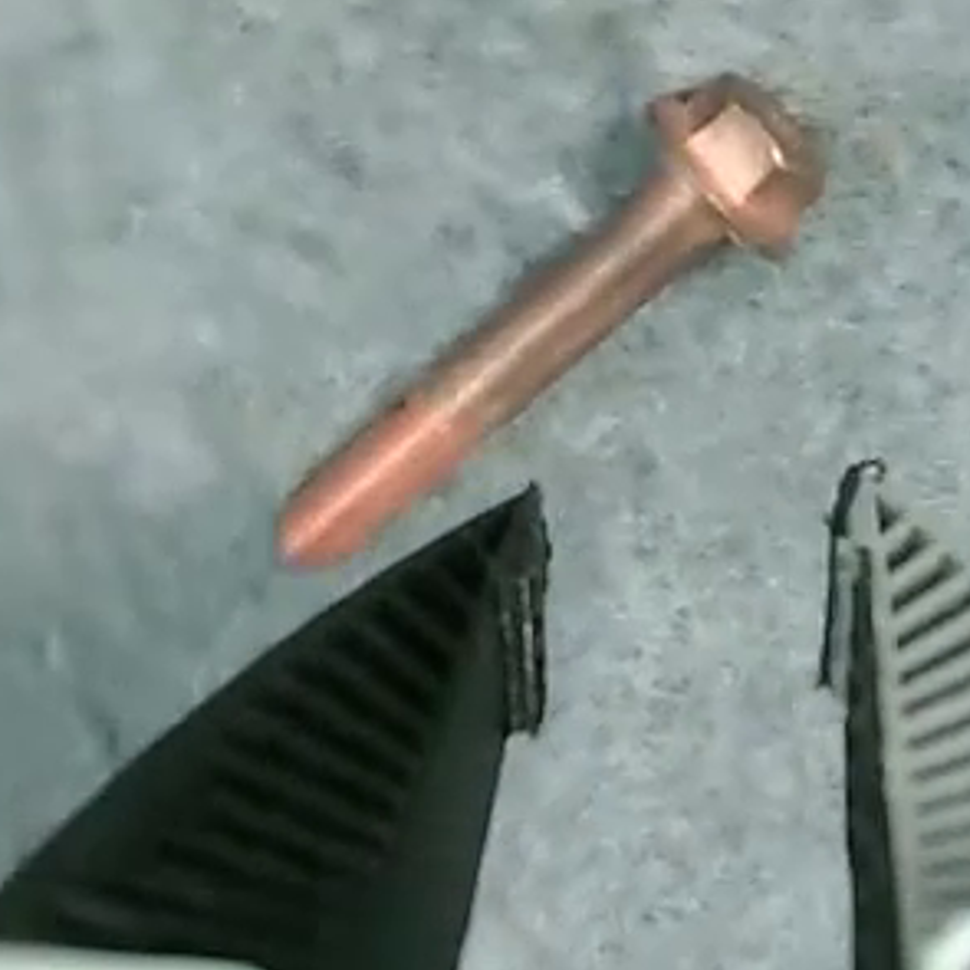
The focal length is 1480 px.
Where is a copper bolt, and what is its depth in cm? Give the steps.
Position in the image: (554, 320)
Opposite edges: (407, 509), (784, 105)
Apparent size = √((784 - 407)² + (509 - 105)²) = 553 px
Actual size ≈ 6.5 cm
Depth = focal length × actual size / apparent size = 1480 × 6.5 / 553 = 17.4 cm
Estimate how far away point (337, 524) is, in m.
0.17
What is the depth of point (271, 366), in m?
0.17
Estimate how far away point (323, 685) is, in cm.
10.4
